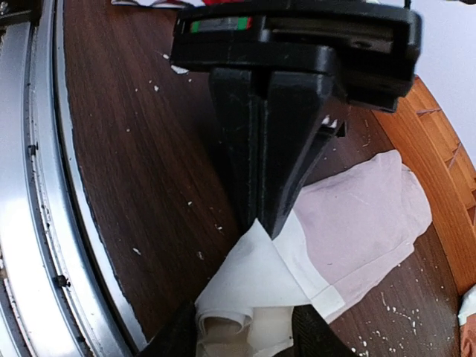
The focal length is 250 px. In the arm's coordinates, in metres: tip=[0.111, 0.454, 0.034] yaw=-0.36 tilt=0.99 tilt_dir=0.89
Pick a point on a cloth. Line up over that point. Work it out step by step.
Cloth: at (354, 224)
Spot straight below the gripper: (245, 312)
Error right in the image: about 0.103 m
Error up in the image: about 0.055 m
Image right, in the arm's axes = (cos(yaw), sin(yaw)) = (cos(-0.36), sin(-0.36)) = (0.936, -0.352)
Image up, in the arm's axes = (-sin(yaw), cos(yaw)) = (0.352, 0.936)
Move = error right * image right + error up * image up = 0.103 * (0.936, -0.352) + 0.055 * (0.352, 0.936) = (0.116, 0.015) m
Target = tip + move = (0.111, 0.454) + (0.116, 0.015) = (0.227, 0.469) m
Distance to move = sqrt(0.116^2 + 0.015^2) = 0.117 m
Already lined up (within 0.02 m)? 0.117 >= 0.02, so no
